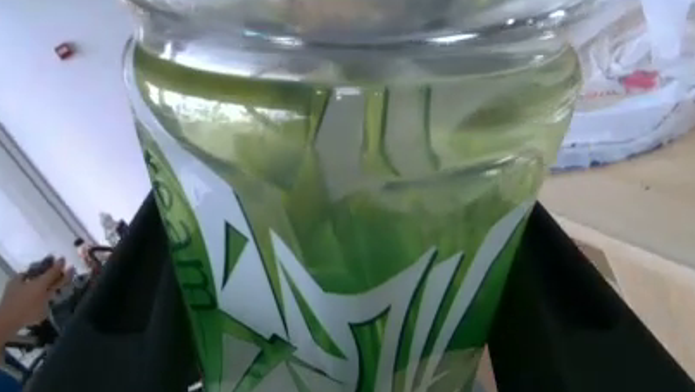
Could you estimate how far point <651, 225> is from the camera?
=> Around 16.4 in.
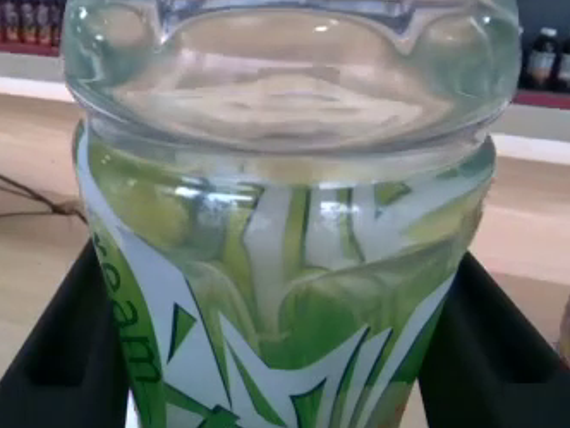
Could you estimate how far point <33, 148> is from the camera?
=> Around 28.1 in.
